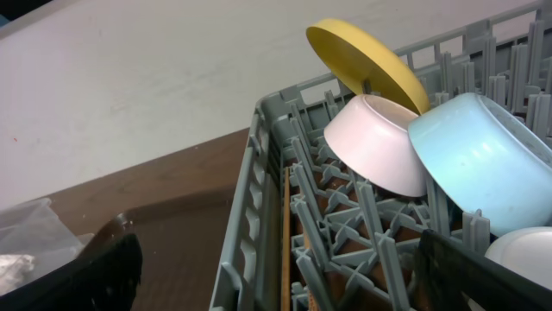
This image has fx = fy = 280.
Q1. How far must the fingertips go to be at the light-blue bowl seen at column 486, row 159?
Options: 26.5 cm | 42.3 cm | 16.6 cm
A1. 16.6 cm

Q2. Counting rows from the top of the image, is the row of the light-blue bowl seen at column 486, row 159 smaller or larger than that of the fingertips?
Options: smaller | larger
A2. smaller

